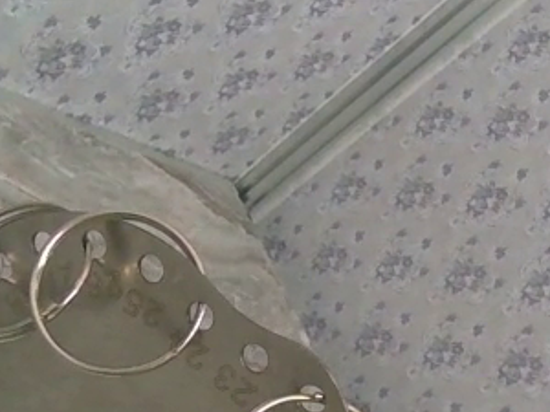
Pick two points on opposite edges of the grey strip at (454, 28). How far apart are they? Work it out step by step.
Actual span ≈ 5.1 cm
Edges: (437, 8), (467, 43)
Apparent span = √((467 − 437)² + (43 − 8)²) = 46 px
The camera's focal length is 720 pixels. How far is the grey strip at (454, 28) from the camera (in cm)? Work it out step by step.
Depth = focal length × actual span ÷ apparent span = 720 × 5.1 ÷ 46 = 79.8 cm
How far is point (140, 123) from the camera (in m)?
0.73
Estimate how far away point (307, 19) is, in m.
0.72
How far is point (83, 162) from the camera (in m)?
0.62
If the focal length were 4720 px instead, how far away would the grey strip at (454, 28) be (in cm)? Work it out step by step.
Depth = focal length × actual span ÷ apparent span = 4720 × 5.1 ÷ 46 = 523.3 cm
